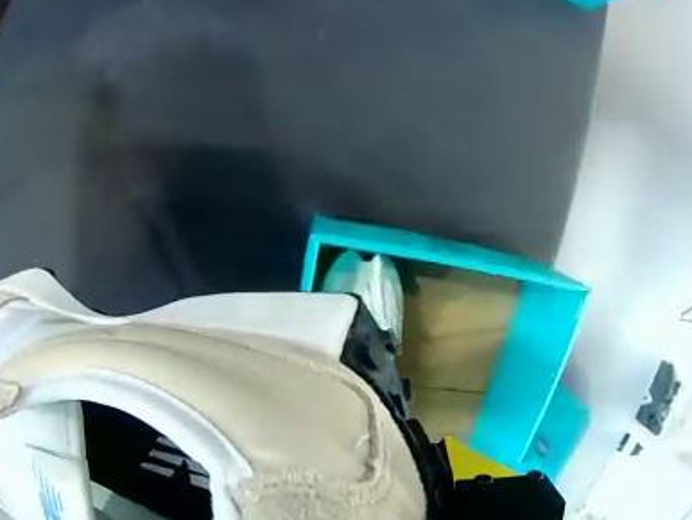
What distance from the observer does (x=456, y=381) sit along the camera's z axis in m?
0.51

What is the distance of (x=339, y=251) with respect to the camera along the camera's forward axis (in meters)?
0.43

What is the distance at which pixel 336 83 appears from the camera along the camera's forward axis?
0.41m

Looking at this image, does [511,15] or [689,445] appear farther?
[689,445]

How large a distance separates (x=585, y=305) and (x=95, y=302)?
2.074ft

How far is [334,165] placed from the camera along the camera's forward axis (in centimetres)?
43.9

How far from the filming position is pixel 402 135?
0.43 metres

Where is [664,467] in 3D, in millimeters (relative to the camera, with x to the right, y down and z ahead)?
(917, 596, 682)

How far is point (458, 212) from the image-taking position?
460 millimetres

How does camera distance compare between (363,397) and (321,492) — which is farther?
(363,397)

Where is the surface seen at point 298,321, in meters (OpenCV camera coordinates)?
(-0.015, 0.018, 0.113)

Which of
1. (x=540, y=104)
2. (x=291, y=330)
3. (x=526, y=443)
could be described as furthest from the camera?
(x=540, y=104)

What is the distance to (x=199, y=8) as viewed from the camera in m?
0.38

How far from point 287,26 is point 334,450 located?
18.26 inches

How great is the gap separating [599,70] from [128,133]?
0.66 meters

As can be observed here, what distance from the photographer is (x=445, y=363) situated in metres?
0.51

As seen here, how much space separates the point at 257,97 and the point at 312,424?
42.2 cm

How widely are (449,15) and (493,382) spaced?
0.52 meters

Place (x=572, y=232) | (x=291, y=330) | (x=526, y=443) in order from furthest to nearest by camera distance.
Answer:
(x=572, y=232), (x=526, y=443), (x=291, y=330)

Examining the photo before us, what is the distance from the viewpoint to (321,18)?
1.288 feet

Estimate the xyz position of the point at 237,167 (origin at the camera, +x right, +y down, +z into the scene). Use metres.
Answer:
(-0.132, -0.111, 0.432)

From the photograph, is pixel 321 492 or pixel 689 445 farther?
pixel 689 445

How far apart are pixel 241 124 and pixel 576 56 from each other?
1.522ft
